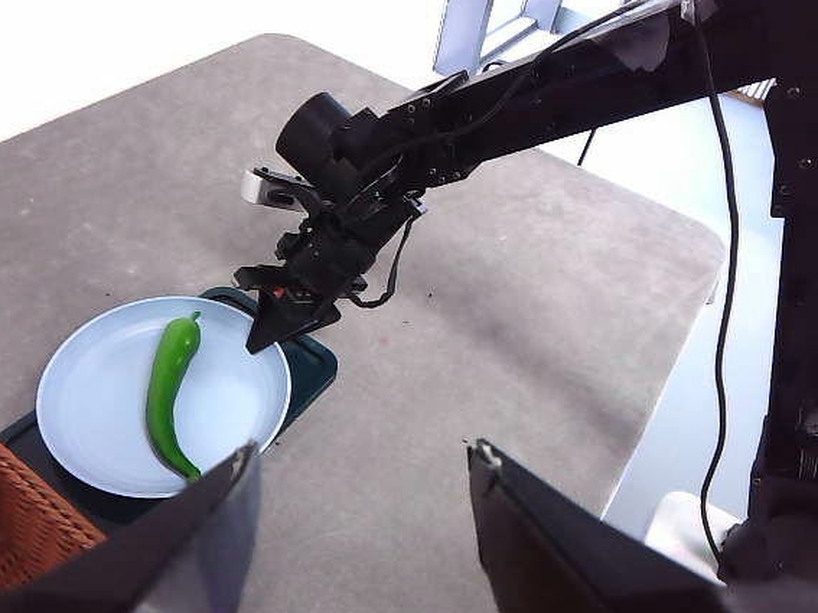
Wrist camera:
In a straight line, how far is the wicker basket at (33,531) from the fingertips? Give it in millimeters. approximately 393 millimeters
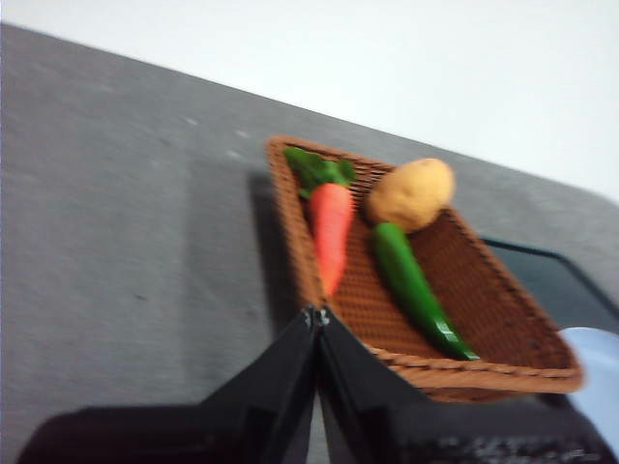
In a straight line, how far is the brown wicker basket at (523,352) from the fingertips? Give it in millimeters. approximately 243 millimeters
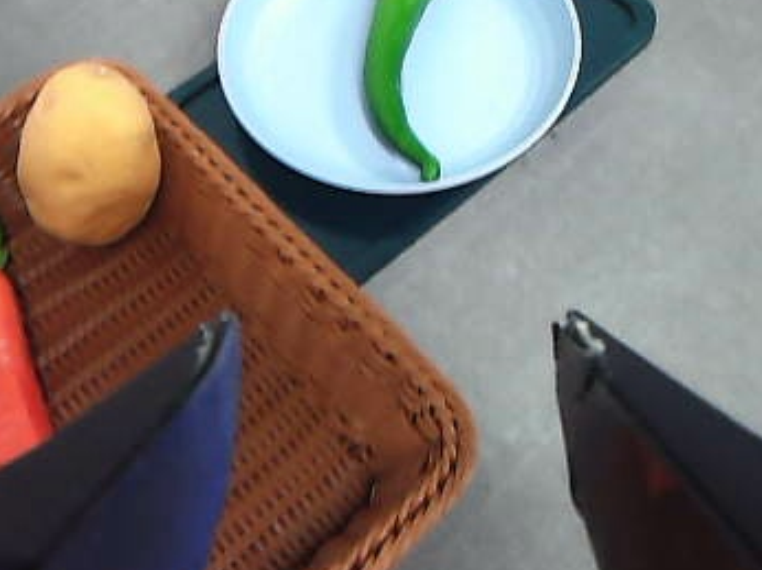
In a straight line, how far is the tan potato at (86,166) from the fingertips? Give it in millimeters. approximately 350 millimeters
